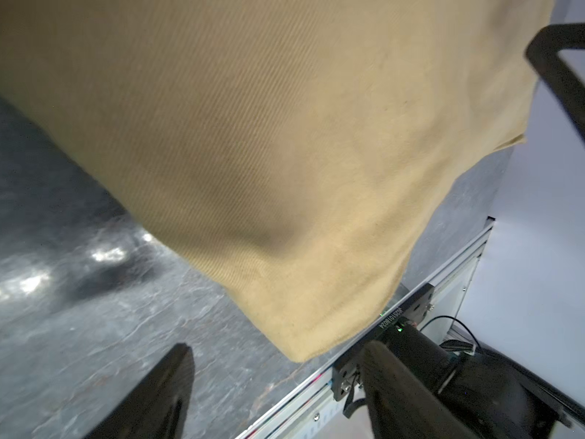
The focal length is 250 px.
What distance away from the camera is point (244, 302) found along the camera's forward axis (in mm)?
118

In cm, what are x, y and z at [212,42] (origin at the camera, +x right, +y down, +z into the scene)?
(-2.4, -4.9, 7.0)

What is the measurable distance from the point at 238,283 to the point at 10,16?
10.1 centimetres

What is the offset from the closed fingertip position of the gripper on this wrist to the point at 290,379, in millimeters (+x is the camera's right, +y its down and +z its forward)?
(5, 87, 130)

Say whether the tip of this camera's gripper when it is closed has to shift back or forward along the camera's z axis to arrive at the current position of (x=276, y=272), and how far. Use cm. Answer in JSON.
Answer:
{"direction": "forward", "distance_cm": 2.4}

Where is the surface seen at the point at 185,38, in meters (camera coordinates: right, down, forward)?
(-0.030, -0.048, 0.067)

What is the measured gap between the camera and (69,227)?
0.082 meters

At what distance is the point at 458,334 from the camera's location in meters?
0.603

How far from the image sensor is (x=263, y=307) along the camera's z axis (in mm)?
125

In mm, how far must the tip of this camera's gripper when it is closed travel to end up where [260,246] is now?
41

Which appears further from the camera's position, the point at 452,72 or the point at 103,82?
the point at 452,72

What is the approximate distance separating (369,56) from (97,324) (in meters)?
0.158

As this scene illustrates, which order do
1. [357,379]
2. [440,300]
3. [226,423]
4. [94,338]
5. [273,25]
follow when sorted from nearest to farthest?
[273,25]
[94,338]
[226,423]
[357,379]
[440,300]

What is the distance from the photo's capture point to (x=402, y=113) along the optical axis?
13.1 centimetres

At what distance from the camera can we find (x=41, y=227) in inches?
3.02

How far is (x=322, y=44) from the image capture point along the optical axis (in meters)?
0.090

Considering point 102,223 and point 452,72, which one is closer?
point 102,223

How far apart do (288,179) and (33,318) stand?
0.110 meters

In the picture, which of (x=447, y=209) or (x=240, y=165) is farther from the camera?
(x=447, y=209)

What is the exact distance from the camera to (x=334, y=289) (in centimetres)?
15.4

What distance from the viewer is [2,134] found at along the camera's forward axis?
0.209ft

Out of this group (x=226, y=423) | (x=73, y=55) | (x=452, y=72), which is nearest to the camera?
(x=73, y=55)

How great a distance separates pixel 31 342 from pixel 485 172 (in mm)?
464

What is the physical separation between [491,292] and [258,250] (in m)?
0.602

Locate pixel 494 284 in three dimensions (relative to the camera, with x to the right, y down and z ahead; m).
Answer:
(0.392, 0.118, 0.521)

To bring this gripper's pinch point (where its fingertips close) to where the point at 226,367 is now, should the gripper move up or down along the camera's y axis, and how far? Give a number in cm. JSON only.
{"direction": "down", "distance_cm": 4.3}
